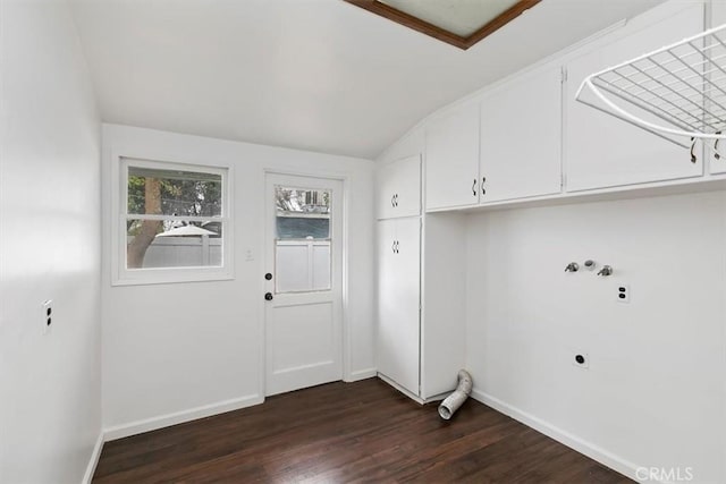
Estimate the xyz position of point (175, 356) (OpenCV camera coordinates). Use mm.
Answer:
(-1442, 880, 2682)

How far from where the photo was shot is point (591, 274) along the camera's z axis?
7.34 feet

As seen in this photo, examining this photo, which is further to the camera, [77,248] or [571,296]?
[571,296]

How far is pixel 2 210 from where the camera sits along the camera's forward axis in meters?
0.95

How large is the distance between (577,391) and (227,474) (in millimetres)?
2285

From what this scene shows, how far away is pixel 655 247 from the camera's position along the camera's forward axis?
1.96 m

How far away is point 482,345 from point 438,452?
3.33 feet

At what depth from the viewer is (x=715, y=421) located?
174 cm

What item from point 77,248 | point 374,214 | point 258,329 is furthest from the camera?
point 374,214

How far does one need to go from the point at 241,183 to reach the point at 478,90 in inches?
78.3

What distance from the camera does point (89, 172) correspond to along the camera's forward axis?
6.73ft

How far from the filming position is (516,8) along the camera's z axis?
1.72 meters

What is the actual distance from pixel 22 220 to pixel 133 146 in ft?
5.63

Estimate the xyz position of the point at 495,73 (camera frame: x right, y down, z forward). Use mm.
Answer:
(858, -1097, 2266)

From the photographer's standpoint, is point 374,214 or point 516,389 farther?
point 374,214

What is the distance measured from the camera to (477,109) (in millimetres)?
2488

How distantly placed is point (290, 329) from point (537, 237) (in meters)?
2.24

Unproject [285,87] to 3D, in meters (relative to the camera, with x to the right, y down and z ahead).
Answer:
(-0.53, -1.05, 2.38)

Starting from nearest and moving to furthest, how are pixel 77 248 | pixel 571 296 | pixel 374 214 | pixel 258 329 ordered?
pixel 77 248 → pixel 571 296 → pixel 258 329 → pixel 374 214

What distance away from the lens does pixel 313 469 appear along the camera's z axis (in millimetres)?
2148

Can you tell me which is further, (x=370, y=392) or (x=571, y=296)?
(x=370, y=392)

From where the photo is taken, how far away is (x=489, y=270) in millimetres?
2926

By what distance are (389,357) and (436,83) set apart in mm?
2420
